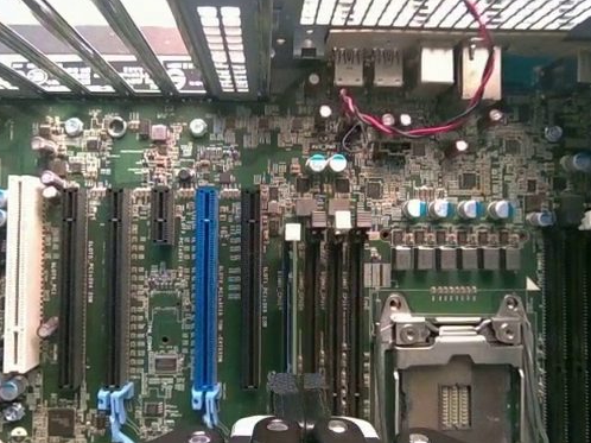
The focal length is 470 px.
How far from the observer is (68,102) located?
8.47 inches

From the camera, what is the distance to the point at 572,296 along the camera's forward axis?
0.740 ft

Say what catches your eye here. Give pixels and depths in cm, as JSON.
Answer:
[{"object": "circuit board", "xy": [171, 392], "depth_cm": 21.6}, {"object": "empty processor socket", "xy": [456, 374], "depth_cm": 22.2}]

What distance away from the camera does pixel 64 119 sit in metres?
0.215

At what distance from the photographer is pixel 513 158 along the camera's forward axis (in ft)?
0.750

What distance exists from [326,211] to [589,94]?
143 millimetres

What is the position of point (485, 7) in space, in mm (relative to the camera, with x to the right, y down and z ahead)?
(70, -79, 171)

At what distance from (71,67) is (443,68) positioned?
15.1 centimetres

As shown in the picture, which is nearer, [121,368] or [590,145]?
[121,368]

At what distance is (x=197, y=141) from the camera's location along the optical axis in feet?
0.718

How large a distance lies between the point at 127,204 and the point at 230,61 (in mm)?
85

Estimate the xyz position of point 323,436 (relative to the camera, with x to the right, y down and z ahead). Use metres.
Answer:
(0.006, 0.044, 0.096)

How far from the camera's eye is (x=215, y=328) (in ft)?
0.701

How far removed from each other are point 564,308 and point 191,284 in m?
0.177

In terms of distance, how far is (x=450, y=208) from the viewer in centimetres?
22.5

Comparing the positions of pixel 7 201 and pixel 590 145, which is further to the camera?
pixel 590 145

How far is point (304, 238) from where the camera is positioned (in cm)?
21.8
